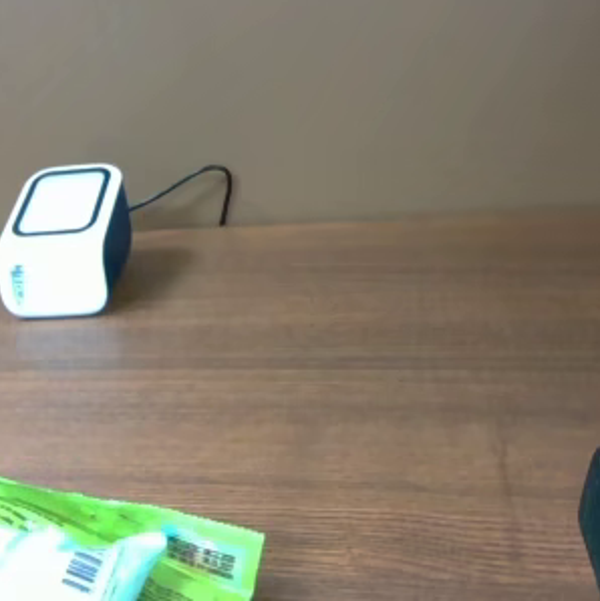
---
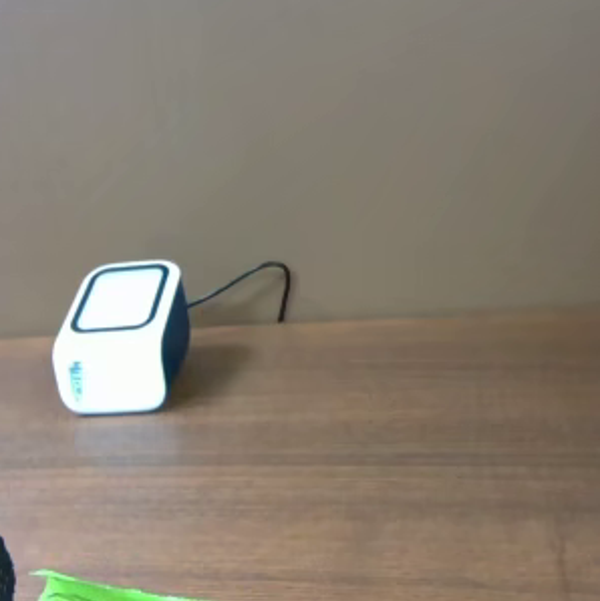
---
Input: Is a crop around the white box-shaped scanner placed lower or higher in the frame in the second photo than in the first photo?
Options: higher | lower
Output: lower
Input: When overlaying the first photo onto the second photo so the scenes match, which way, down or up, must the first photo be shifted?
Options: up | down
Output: down
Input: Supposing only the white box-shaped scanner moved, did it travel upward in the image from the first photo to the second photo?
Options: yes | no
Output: no
